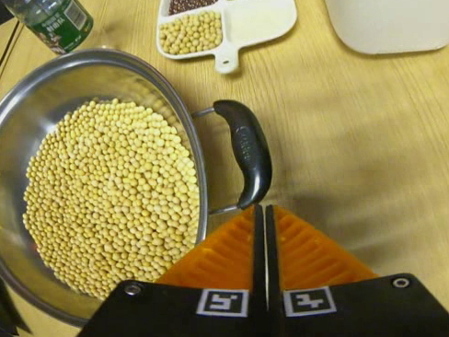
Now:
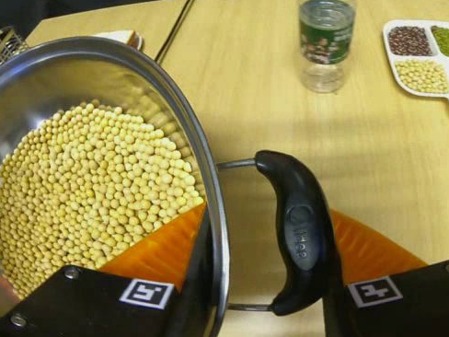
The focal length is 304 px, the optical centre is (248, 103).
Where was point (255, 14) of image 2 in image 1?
hidden
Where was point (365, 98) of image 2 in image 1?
hidden
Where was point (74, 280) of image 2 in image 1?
on the gripper
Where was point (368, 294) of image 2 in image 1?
on the gripper
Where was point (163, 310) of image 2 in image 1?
on the gripper
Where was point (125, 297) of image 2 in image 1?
on the gripper
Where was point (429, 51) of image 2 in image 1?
out of view
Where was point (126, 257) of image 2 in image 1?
on the gripper
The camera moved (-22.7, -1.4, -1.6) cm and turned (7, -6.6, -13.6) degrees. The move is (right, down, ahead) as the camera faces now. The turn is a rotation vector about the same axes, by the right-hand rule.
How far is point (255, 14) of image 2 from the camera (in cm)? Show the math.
In image 1: hidden, so can't triangulate
Depth by eye ≈ 51.3 cm
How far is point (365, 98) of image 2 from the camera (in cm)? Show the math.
In image 1: hidden, so can't triangulate
Depth by eye ≈ 35.1 cm
